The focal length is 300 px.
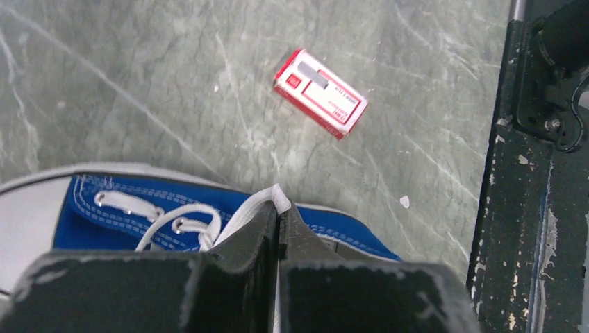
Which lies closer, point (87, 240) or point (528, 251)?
point (87, 240)

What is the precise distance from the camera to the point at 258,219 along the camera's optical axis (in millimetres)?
112

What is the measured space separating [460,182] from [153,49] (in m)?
0.282

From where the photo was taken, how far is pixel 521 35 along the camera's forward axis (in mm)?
307

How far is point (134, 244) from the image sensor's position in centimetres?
16.7

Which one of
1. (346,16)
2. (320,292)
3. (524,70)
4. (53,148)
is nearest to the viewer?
(320,292)

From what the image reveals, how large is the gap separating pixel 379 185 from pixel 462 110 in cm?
11.4

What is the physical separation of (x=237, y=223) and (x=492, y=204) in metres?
0.238

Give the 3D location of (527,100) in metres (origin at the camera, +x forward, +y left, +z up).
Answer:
(0.287, -0.226, 0.065)

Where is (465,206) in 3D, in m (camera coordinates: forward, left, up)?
(0.267, -0.154, -0.034)

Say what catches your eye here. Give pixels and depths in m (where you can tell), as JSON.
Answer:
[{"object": "packet", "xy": [319, 91], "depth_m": 0.236}, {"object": "white lace", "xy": [243, 211]}]

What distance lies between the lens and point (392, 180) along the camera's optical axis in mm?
256

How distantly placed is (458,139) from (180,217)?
24.7cm

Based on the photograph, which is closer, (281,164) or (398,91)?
(281,164)

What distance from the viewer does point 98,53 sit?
8.67 inches

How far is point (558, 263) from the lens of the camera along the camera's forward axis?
0.899 ft

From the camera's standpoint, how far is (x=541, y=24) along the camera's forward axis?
0.297 m

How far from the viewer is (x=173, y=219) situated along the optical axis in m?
0.170
